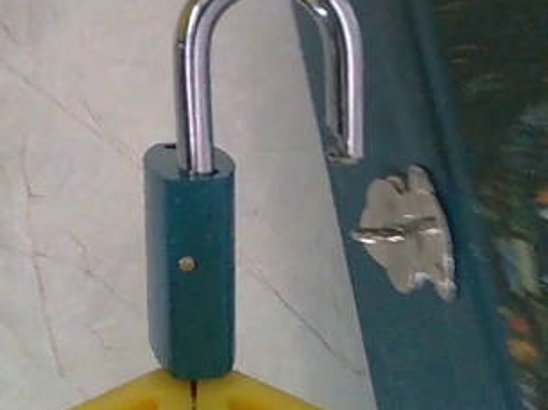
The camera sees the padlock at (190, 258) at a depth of 8.4 cm.
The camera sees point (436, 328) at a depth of 13.3 cm.
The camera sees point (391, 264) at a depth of 14.7 cm.
